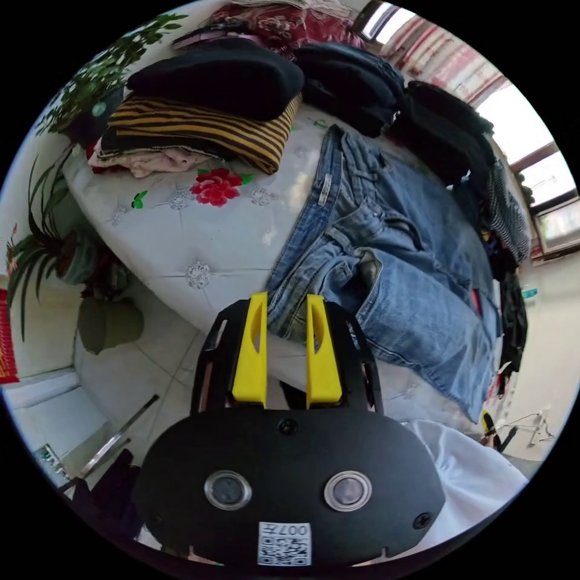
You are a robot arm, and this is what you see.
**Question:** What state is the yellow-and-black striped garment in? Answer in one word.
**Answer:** Folded

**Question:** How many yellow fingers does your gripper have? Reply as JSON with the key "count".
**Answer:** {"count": 2}

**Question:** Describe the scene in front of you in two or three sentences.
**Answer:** Clothes are laid out on a pale, padded surface decorated with flowers, including stacks of dark garments and a pair of faded blue jeans. Green plants stand to the left on a tiled floor, and there are bright windows at the upper right. A black gripper with yellow fingers reaches in from the bottom.

**Question:** What is the depth value of the flowered bed at pixel (181, 254)? [cm] Spell it out.
**Answer:** eighteen centimetres

